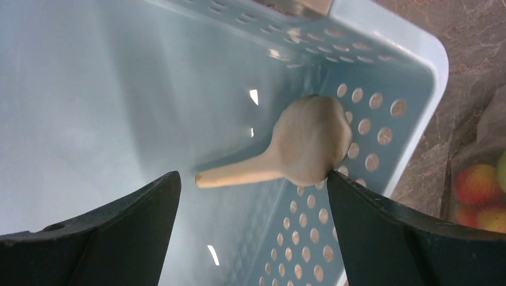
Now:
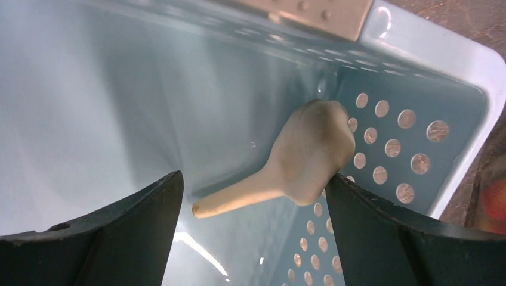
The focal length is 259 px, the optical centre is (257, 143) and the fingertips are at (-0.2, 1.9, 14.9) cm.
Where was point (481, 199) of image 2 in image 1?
[453, 187]
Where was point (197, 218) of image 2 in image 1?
[198, 187]
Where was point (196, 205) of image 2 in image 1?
[199, 175]
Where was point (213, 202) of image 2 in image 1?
[214, 175]
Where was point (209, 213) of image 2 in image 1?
[209, 183]
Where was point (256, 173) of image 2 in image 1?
[256, 156]
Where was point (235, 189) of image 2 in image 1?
[236, 167]
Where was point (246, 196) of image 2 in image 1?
[245, 174]
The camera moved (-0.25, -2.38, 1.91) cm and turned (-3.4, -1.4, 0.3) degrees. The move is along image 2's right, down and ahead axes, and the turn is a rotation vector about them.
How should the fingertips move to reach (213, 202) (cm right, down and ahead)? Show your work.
Match in image 1: (214, 175)
Lens distortion: small
Corrected for the turn = (214, 175) rotated by (3.4, 1.4, -0.3) degrees = (221, 160)
Parallax in y = 160 - 202 = -42 px
Pixels from centre = 160 - 143 = 17 px
Depth = (focal length * move down - pixels from centre * move ahead) / parallax = (259 * (-2.38) - 17 * 1.91) / (-42) = (-616.42 - 32.47) / (-42) = -648.89 / (-42) = 15.4 cm
Right of the camera = (x - centre x) * depth / focal length = (213 - 257) * 15.4 / 259 = -2.6 cm
Down from the camera = (y - centre y) * depth / focal length = (202 - 143) * 15.4 / 259 = 3.5 cm
Offset = (right, down, depth) - fingertips = (-2.6, 3.5, 15.4) - (-0.2, 1.9, 14.9) = (-2.4, 1.6, 0.5) cm
Between the fingers? maybe
